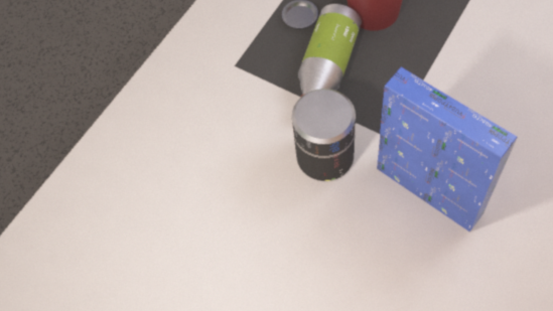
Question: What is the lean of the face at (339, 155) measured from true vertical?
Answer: 0°

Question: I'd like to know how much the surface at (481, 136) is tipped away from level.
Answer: 0°

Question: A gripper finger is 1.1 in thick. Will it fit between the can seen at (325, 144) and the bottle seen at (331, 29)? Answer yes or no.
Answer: no

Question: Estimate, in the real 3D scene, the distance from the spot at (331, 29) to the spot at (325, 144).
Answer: 8.0 in

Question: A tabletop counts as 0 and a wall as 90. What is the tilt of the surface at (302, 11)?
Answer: 1°

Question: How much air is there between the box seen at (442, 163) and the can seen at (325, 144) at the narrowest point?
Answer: 1.2 in

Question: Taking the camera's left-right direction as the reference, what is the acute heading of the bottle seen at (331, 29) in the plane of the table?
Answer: 71°

